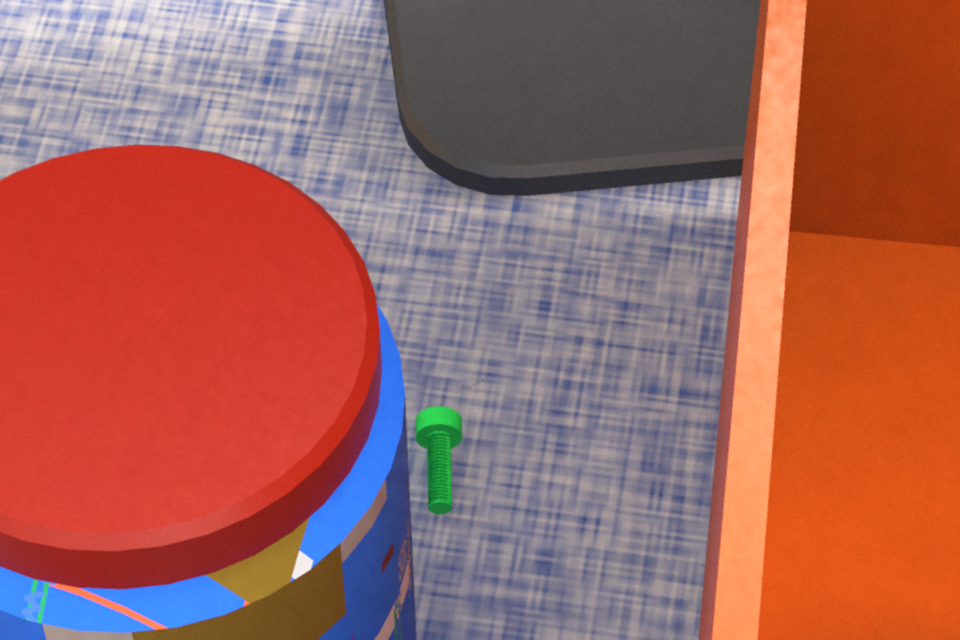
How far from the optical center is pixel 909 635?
0.531 meters

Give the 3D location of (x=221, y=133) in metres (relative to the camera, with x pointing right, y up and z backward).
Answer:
(-0.058, 0.042, -0.614)

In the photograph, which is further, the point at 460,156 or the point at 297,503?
the point at 460,156

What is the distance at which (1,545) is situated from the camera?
42.2 cm

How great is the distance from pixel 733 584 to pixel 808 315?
0.790 ft

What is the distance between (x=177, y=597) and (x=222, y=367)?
0.121ft

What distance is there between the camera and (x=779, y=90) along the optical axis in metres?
0.393

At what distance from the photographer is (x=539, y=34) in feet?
2.028

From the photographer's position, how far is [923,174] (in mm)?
572

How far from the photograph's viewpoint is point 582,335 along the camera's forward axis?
0.579m

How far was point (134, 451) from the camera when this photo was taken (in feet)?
1.395

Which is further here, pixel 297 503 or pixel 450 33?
pixel 450 33

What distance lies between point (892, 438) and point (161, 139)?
0.176 metres

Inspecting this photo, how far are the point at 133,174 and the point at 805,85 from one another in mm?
158

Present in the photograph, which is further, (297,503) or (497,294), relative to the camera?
(497,294)

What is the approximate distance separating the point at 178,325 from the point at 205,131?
18.0 centimetres

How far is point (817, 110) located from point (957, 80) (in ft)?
0.097

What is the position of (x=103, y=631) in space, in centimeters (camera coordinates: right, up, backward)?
(-5.9, -4.9, -42.9)

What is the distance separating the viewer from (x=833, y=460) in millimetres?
556

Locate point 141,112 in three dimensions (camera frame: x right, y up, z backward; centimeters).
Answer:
(-7.6, 4.7, -61.8)

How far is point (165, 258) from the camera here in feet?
1.471
